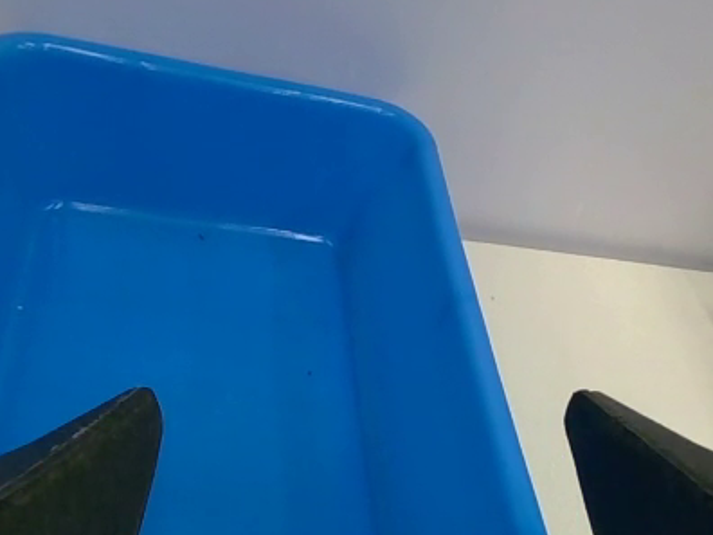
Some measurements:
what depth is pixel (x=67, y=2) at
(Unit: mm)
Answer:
Approximately 470 mm.
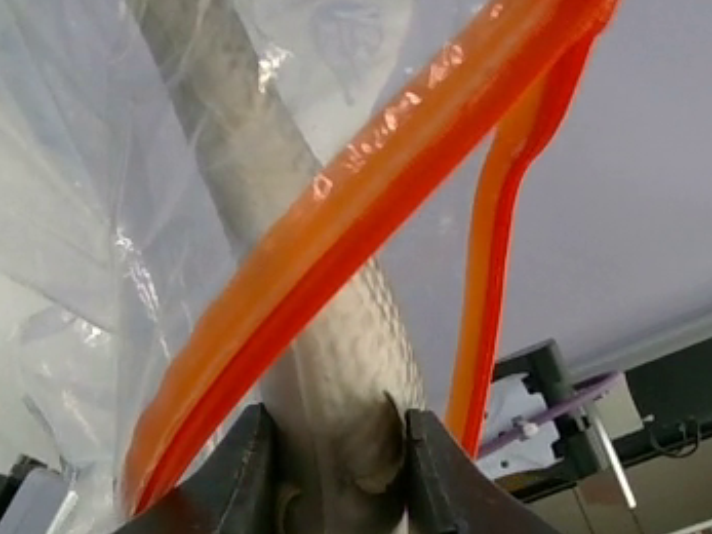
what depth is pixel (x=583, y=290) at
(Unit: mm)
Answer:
Approximately 989 mm.
